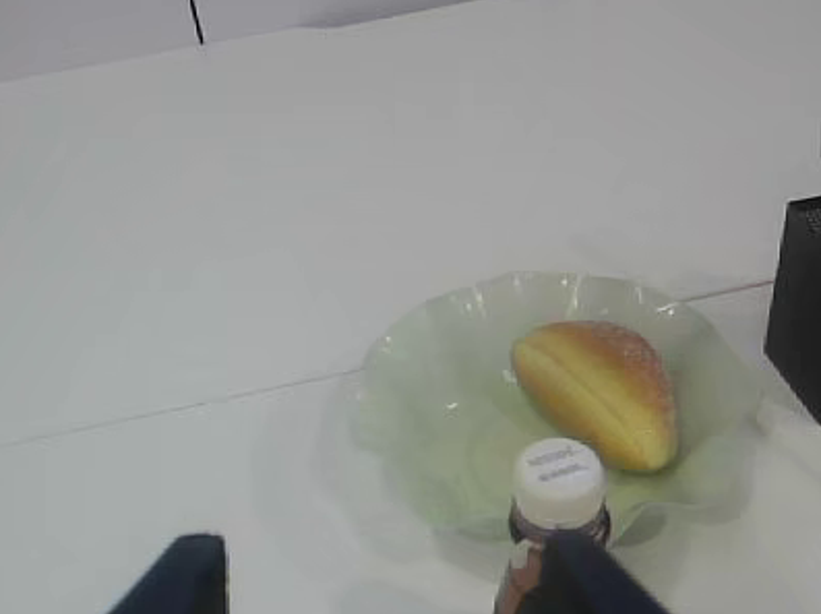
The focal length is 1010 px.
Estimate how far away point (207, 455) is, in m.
0.625
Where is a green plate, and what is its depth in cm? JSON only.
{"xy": [445, 412], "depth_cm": 60.9}
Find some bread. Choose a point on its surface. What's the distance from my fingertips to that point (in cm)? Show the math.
Where the fingertips would meet: at (381, 604), depth: about 12.0 cm
Bread: at (592, 375), depth: about 55.1 cm
Ahead = object depth - fingertip depth = 55.1 - 12.0 = 43.1 cm
Right of the fingertips: about 12.3 cm
Down from the fingertips: about -1.1 cm
Distance = sqrt(ahead^2 + right^2 + down^2) = sqrt(43.1^2 + 12.3^2 + (-1.1)^2) = 44.8 cm
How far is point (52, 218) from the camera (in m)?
0.879
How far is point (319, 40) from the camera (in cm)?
108.8
